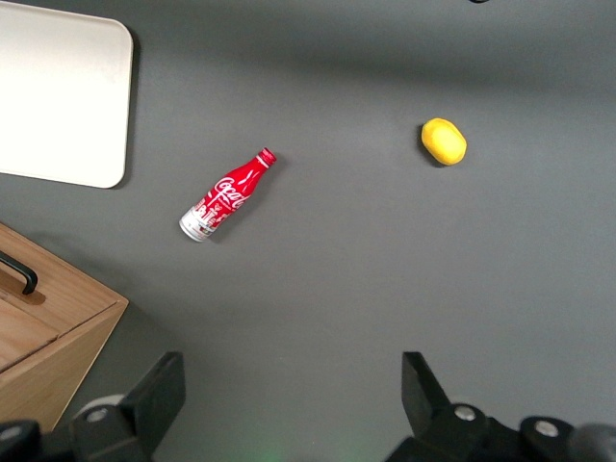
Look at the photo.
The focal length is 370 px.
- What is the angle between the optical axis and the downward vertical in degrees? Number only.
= 10
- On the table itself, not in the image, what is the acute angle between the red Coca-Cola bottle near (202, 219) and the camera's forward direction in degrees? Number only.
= 45
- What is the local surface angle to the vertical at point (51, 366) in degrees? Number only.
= 2
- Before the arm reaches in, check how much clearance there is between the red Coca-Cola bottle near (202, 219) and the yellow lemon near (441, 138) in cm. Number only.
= 23.6
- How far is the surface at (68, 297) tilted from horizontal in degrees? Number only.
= 90
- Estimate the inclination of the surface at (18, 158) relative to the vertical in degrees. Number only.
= 90
